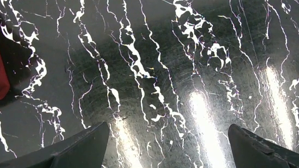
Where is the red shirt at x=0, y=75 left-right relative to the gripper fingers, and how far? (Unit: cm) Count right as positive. -26.3
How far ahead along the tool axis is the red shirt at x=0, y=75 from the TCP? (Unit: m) 0.158
